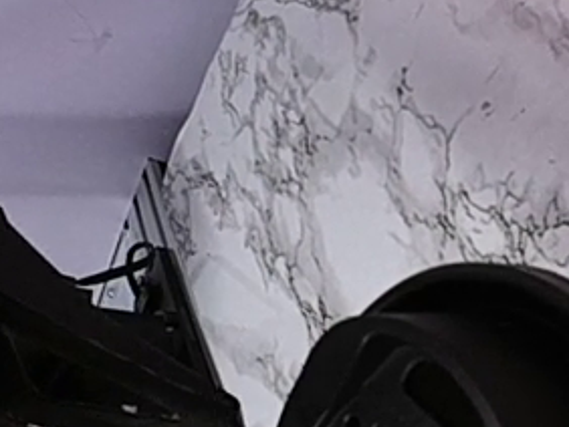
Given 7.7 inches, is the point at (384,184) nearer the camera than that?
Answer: No
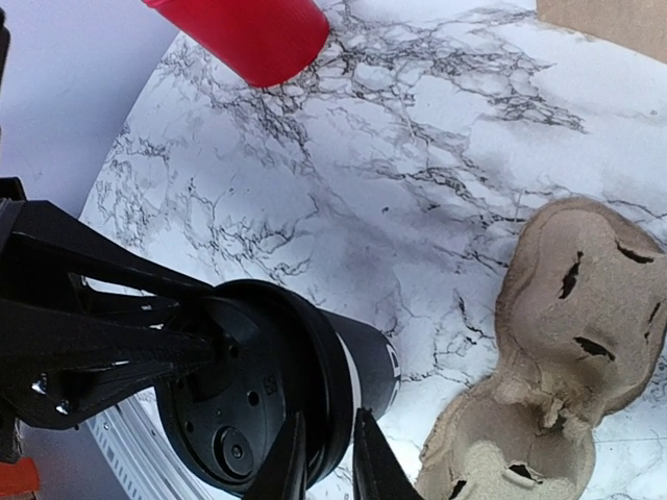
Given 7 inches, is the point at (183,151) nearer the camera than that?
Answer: No
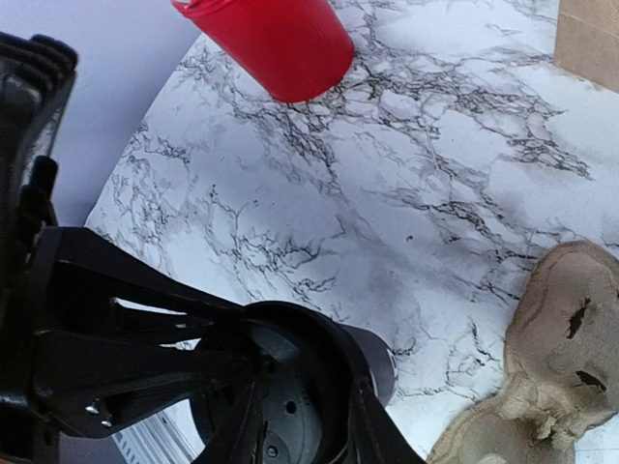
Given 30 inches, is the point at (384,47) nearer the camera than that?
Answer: Yes
